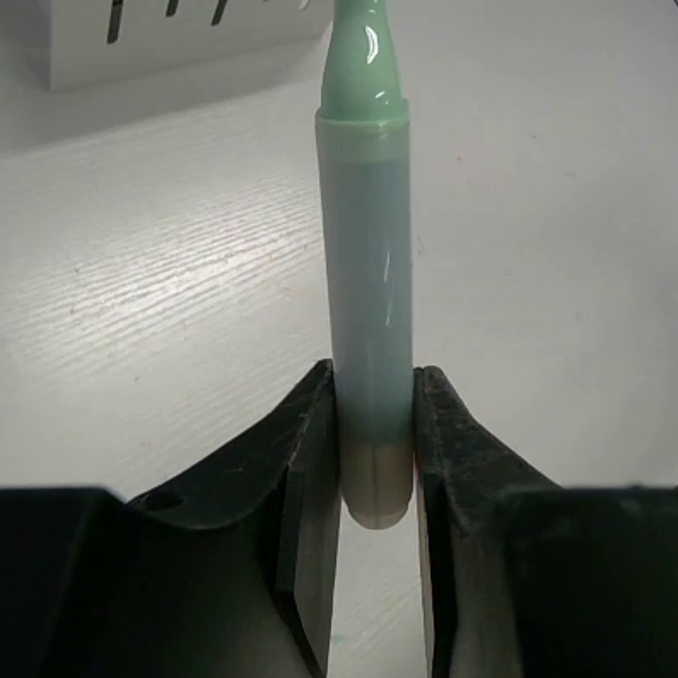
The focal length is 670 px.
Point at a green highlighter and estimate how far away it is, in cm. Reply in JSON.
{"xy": [364, 110], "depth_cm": 9.5}
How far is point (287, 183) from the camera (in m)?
0.416
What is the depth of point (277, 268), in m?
0.394
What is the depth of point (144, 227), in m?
0.365
